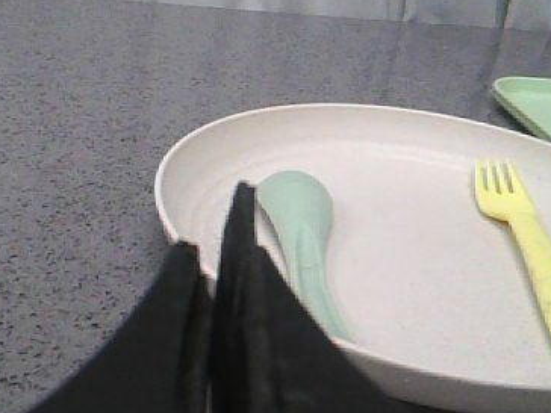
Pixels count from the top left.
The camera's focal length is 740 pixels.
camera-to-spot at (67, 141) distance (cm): 40.5
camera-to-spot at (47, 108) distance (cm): 44.6
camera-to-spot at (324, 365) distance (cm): 8.6
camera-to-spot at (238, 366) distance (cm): 10.0
